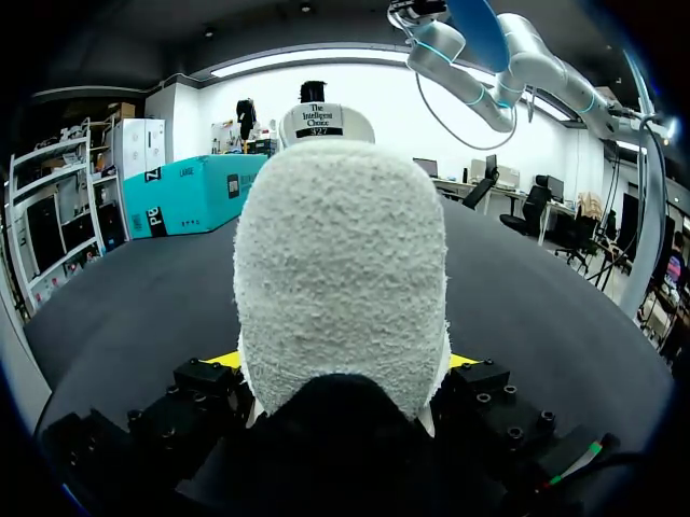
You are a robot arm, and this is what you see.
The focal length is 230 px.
Is the spot at (302, 95) farther from the camera than the spot at (520, 291)?
yep

How far is the spot at (289, 95) from me, looking through this camera? In m, please.
roughly 2.6 m

is the camera less than 1 m away from the spot at (522, 166)
nope

Estimate the true distance between the spot at (302, 95) and the spot at (176, 274). In m, please.
roughly 2.3 m

Depth-wise, which is further back, the spot at (470, 203) or the spot at (176, 274)?
the spot at (470, 203)

